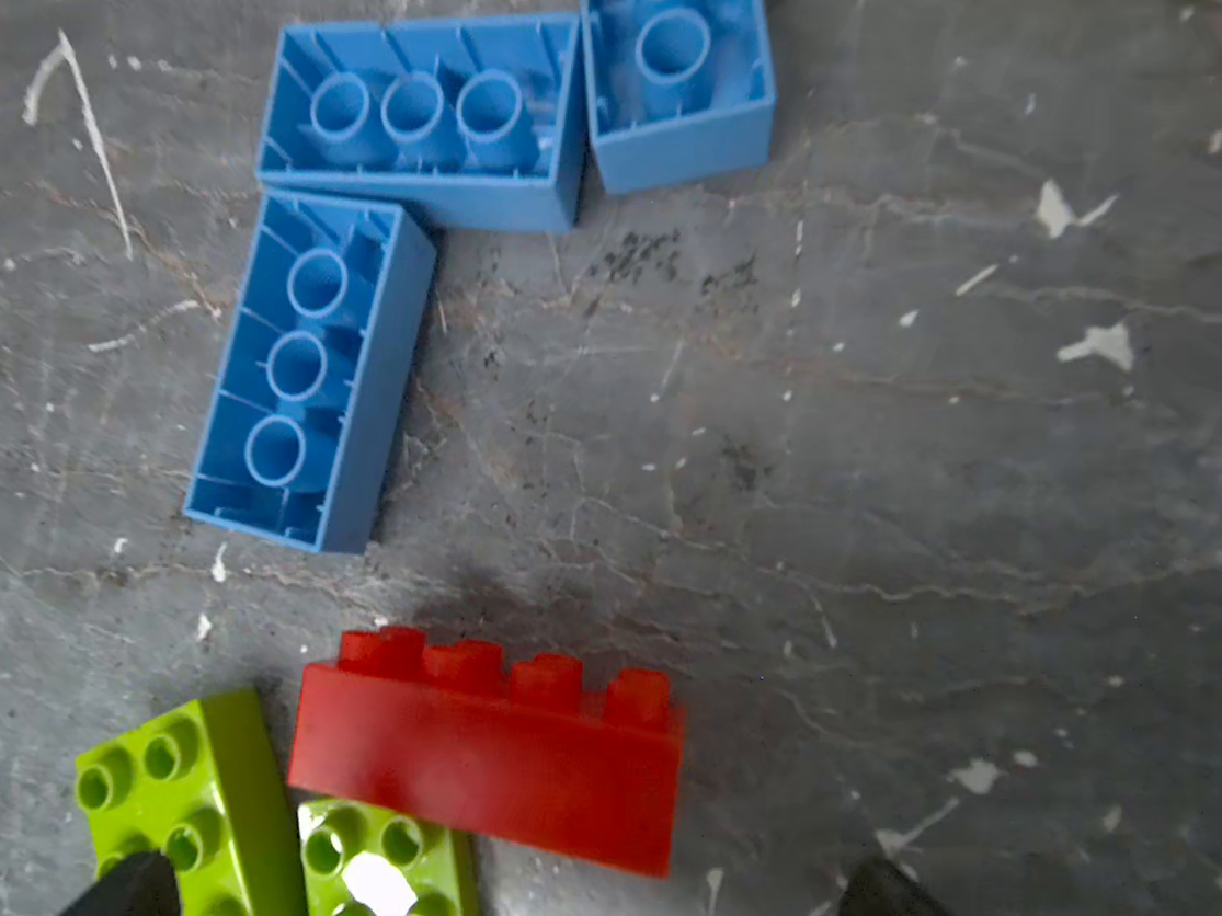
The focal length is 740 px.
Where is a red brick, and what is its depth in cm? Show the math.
Position in the image: (487, 768)
Edge pixels: (297, 711), (680, 779)
Span in the image = √((680 − 297)² + (779 − 711)²) = 389 px
True span ≈ 6.3 cm
Depth = focal length × true span / span in the image = 740 × 6.3 / 389 = 12.0 cm
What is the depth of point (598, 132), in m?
0.131
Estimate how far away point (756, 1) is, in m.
0.126
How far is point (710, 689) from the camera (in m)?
0.137
